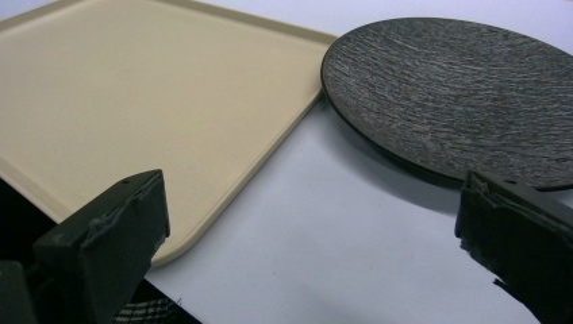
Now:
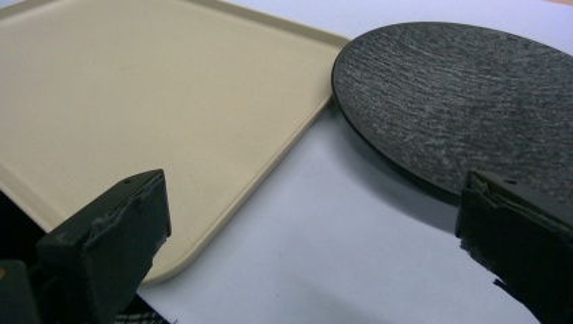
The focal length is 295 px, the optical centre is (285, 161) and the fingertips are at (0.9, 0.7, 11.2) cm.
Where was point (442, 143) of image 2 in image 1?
[427, 128]
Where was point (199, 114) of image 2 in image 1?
[196, 111]
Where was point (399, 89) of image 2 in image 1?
[386, 81]
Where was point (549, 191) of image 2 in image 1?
[526, 167]
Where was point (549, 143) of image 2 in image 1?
[528, 126]
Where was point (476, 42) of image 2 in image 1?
[459, 35]
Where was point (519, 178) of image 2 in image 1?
[500, 158]
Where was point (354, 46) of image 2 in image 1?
[342, 43]
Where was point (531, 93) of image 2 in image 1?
[512, 81]
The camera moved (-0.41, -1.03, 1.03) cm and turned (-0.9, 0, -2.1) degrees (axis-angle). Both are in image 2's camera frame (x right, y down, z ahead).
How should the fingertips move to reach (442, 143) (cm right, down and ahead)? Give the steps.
Same point in image 1: (427, 128)
Lens distortion: small
Without the rotation = (427, 128) rotated by (0.9, 0, 2.1) degrees = (428, 129)
Shift in x = 428 − 442 = -14 px
Pixels from centre = 428 − 285 = 143 px
Depth = (focal length × move right − pixels from centre × move ahead) / shift = (295 × (-0.41) − 143 × 1.03) / (-14) = (-120.95 − 147.29) / (-14) = -268.24 / (-14) = 19.2 cm
Right of the camera = (x − centre x) × depth / focal length = (442 − 285) × 19.2 / 295 = 10.2 cm
Down from the camera = (y − centre y) × depth / focal length = (143 − 161) × 19.2 / 295 = -1.2 cm
From the fingertips = (right, down, depth) − fingertips = (10.2, -1.2, 19.2) − (0.9, 0.7, 11.2) = (9.3, -1.9, 8.0) cm
Is that point where the fingertips would close? no
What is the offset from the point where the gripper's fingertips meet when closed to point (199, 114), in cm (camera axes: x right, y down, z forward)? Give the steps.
Same point in image 1: (196, 111)
Lens distortion: small
Without the rotation = (196, 111) rotated by (0.9, 0, 2.1) degrees = (198, 103)
Shift in y = 103 − 114 = -11 px
Pixels from centre = 103 − 161 = -58 px
Depth = (focal length × move down − pixels from centre × move ahead) / shift = (295 × (-1.03) − (-58) × 1.03) / (-11) = (-303.85 − (-59.74)) / (-11) = -244.11 / (-11) = 22.2 cm
Right of the camera = (x − centre x) × depth / focal length = (199 − 285) × 22.2 / 295 = -6.5 cm
Down from the camera = (y − centre y) × depth / focal length = (114 − 161) × 22.2 / 295 = -3.5 cm
From the fingertips = (right, down, depth) − fingertips = (-6.5, -3.5, 22.2) − (0.9, 0.7, 11.2) = (-7.4, -4.2, 11.0) cm
Is that point where the fingertips would close? no
